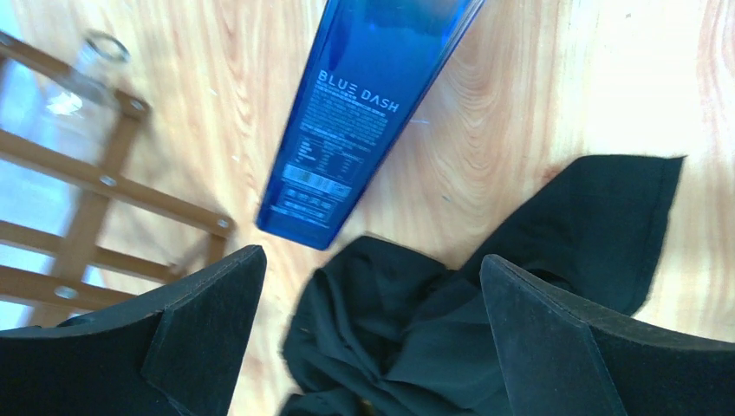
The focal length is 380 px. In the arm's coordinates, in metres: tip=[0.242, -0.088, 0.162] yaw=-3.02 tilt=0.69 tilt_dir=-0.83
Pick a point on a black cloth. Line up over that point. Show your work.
Black cloth: pixel (391, 354)
Spot straight below the gripper: (464, 179)
Error right in the image ≈ -0.034 m
Error up in the image ≈ -0.135 m
Image right, in the arm's axes = (cos(yaw), sin(yaw)) = (cos(-3.02), sin(-3.02)) = (-0.993, -0.121)
Image up, in the arm's axes = (-sin(yaw), cos(yaw)) = (0.121, -0.993)
Move = error right × image right + error up × image up = -0.034 × (-0.993, -0.121) + (-0.135) × (0.121, -0.993) = (0.017, 0.138) m
Goal = tip + move = (0.242, -0.088) + (0.017, 0.138) = (0.259, 0.050) m
Length of the move = √(0.017² + 0.138²) = 0.139 m
Lined up before moving (within 0.02 m)? 0.139 ≥ 0.02, so no
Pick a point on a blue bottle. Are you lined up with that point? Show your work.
Blue bottle: pixel (387, 41)
Spot straight below the gripper: (464, 179)
Error right in the image ≈ -0.014 m
Error up in the image ≈ 0.084 m
Image right, in the arm's axes = (cos(yaw), sin(yaw)) = (cos(-3.02), sin(-3.02)) = (-0.993, -0.121)
Image up, in the arm's axes = (-sin(yaw), cos(yaw)) = (0.121, -0.993)
Move = error right × image right + error up × image up = -0.014 × (-0.993, -0.121) + 0.084 × (0.121, -0.993) = (0.024, -0.082) m
Goal = tip + move = (0.242, -0.088) + (0.024, -0.082) = (0.266, -0.170) m
Length of the move = √(0.024² + (-0.082)²) = 0.085 m
Lined up (within 0.02 m)? 0.085 ≥ 0.02, so no
